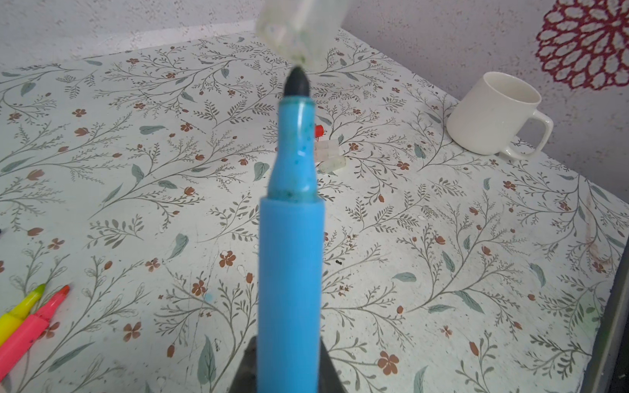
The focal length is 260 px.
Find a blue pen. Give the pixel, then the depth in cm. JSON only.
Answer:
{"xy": [289, 273], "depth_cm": 5.4}

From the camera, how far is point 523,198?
405 millimetres

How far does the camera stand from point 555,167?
471mm

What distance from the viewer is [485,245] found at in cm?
33.5

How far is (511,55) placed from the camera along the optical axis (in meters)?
0.522

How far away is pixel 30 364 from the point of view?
0.165 metres

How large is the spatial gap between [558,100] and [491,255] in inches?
13.96

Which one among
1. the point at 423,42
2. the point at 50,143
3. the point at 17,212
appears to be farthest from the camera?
the point at 423,42

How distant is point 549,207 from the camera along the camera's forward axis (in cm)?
40.4

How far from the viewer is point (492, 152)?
17.49 inches

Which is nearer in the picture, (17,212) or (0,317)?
(0,317)

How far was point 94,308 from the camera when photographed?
7.72 inches

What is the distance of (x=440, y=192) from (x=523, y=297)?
141mm

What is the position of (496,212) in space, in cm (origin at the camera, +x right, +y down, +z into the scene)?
(24.2, 2.0, 37.5)

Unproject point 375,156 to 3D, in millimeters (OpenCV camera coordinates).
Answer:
(86, -55, 394)

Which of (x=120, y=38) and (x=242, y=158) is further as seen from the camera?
(x=120, y=38)

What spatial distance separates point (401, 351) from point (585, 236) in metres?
0.326

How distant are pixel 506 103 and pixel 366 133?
0.187 metres
